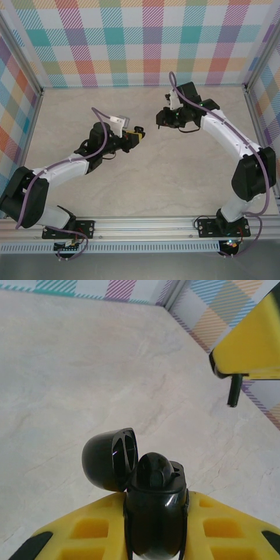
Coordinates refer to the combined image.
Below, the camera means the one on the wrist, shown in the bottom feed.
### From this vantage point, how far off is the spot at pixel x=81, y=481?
roughly 265 mm

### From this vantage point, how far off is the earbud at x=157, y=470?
roughly 72 mm

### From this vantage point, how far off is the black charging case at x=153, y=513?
roughly 67 mm

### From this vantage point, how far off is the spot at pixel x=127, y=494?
roughly 73 mm

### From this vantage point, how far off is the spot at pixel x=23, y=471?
roughly 244 mm

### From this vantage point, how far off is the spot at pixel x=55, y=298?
roughly 464 mm

